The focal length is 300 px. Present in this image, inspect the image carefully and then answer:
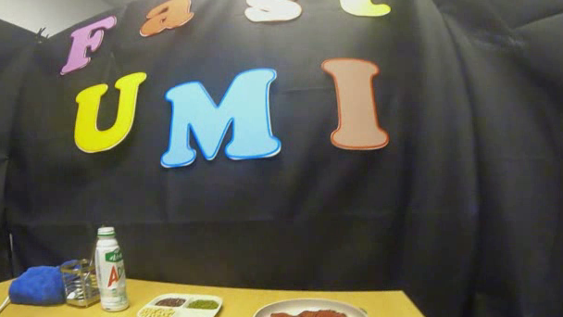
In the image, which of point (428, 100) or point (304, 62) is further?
point (304, 62)

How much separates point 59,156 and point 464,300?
129.7cm

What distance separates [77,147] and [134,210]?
0.359 metres

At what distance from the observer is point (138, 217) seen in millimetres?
759

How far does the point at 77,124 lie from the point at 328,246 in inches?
36.04

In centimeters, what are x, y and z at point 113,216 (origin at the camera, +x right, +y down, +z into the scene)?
(-49.0, 16.8, 77.5)

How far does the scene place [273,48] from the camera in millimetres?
796

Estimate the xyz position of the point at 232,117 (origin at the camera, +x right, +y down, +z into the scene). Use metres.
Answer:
(-0.121, -0.126, 0.773)

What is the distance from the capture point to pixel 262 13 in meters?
0.839

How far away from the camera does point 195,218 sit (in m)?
0.730

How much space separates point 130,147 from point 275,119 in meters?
0.430

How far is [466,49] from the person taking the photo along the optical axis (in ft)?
1.992

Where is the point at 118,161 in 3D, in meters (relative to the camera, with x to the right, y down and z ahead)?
(-0.477, -0.015, 0.813)

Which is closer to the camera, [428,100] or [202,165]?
[428,100]

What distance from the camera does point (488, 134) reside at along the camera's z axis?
568mm

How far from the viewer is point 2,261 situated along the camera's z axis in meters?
0.686

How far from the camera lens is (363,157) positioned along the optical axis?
0.678m

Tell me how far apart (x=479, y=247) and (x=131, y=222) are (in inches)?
35.08

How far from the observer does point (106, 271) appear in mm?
490

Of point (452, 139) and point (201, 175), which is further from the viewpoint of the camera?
point (201, 175)

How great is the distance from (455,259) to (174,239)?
690 mm
